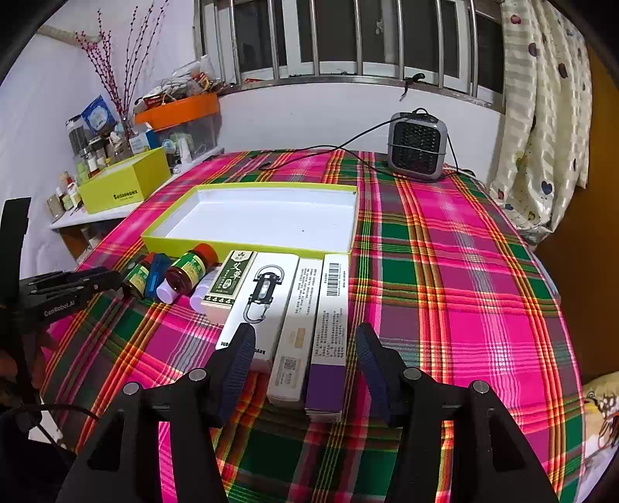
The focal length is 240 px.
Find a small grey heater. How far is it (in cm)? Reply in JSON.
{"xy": [418, 138], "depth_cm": 38.4}
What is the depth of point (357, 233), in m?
0.30
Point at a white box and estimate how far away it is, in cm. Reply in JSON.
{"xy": [286, 383], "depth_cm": 13.5}
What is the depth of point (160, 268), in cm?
22.8
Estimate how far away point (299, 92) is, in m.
0.66
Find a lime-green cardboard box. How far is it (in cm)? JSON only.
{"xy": [130, 180], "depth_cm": 43.0}
